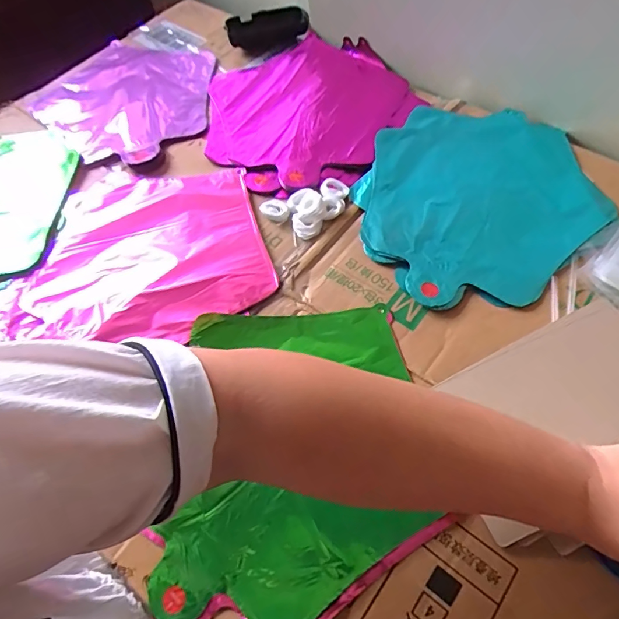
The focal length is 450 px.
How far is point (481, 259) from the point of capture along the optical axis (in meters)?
0.409

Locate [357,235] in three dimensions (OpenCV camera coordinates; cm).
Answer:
(4.7, -7.3, 43.7)

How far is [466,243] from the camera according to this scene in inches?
16.46

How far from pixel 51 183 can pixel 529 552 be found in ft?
2.012

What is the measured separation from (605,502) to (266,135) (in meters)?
0.450

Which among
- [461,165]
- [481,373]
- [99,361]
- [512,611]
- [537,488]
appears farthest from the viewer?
[461,165]

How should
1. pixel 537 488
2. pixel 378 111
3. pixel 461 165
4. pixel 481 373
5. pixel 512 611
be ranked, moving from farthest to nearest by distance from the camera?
pixel 378 111 > pixel 461 165 > pixel 481 373 > pixel 512 611 > pixel 537 488

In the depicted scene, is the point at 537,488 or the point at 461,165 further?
the point at 461,165

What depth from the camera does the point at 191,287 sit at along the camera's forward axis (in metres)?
0.418

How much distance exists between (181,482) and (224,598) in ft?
0.510

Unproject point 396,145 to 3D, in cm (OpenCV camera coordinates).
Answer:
(9.6, -18.1, 49.3)

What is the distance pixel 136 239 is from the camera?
446 mm

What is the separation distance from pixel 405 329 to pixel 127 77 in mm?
515

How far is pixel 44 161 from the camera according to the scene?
1.750 feet

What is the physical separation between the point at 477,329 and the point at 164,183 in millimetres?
356

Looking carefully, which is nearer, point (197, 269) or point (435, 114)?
point (197, 269)

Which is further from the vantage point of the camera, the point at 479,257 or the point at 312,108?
the point at 312,108

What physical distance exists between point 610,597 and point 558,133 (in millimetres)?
450

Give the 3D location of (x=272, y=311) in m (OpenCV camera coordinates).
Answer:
(-0.033, 0.002, 0.400)

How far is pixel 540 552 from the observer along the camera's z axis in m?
0.295

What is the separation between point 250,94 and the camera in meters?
0.551

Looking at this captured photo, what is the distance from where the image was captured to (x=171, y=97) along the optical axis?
57.4 centimetres

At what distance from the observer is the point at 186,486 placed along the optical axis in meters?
0.201
